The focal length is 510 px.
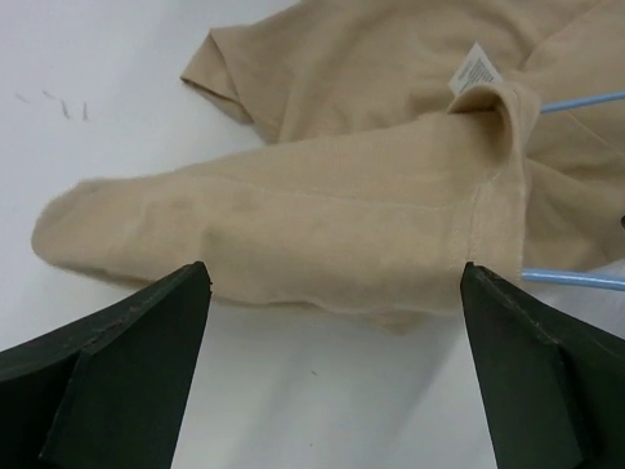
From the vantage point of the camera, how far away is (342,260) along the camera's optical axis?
18.3cm

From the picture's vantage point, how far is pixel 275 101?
348 millimetres

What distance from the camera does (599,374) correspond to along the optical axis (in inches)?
2.58

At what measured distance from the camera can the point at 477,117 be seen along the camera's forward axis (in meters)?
0.196

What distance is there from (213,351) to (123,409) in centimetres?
26.7

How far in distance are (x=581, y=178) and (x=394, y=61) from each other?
0.141 meters

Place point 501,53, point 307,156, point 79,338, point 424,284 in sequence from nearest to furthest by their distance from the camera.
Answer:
point 79,338, point 424,284, point 307,156, point 501,53

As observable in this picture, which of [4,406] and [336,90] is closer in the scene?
[4,406]

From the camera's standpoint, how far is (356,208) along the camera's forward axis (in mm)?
191

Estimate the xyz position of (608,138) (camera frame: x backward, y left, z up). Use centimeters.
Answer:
(-29.6, -18.4, 6.0)

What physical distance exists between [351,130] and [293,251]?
15.6 cm

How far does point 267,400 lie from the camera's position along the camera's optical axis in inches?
13.75

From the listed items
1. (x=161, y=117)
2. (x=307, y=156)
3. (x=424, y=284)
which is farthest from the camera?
(x=161, y=117)

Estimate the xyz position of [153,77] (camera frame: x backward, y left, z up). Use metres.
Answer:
(-0.391, 0.120, 0.120)

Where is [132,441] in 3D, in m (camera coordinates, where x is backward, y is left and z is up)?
(-0.105, 0.036, -0.041)

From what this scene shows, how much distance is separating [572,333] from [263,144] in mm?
302

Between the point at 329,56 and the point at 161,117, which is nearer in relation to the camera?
the point at 329,56

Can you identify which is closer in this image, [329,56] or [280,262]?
[280,262]

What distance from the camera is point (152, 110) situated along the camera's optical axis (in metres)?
0.388

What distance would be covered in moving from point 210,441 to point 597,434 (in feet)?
1.074

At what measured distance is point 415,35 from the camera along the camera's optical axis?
1.073 feet

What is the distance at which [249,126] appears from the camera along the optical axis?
1.215 ft

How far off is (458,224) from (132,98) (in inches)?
12.12
